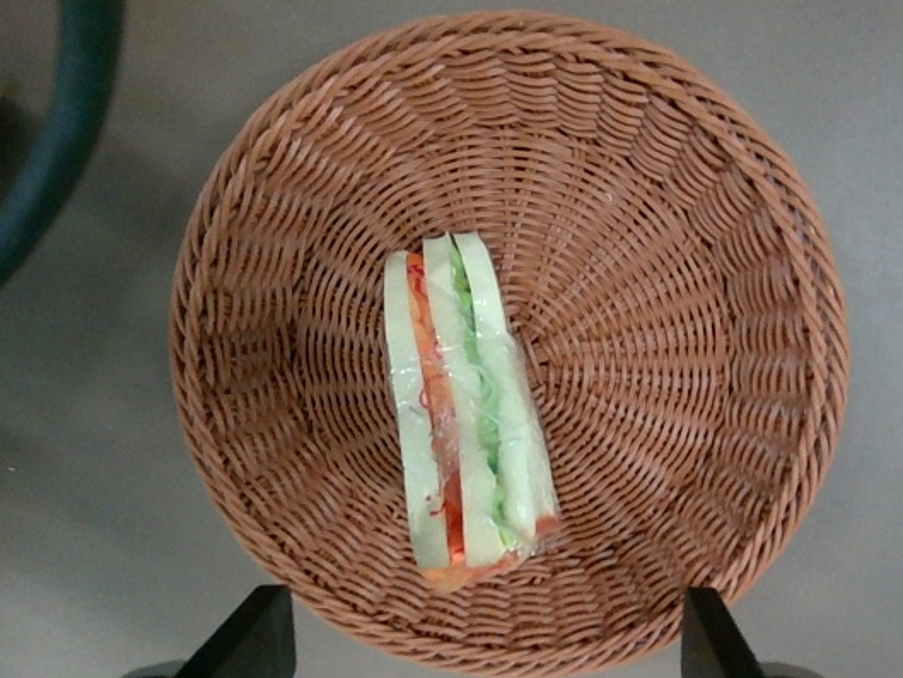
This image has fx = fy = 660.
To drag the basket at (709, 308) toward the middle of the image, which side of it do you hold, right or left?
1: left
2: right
1
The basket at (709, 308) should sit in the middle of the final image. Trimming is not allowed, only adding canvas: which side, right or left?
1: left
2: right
2
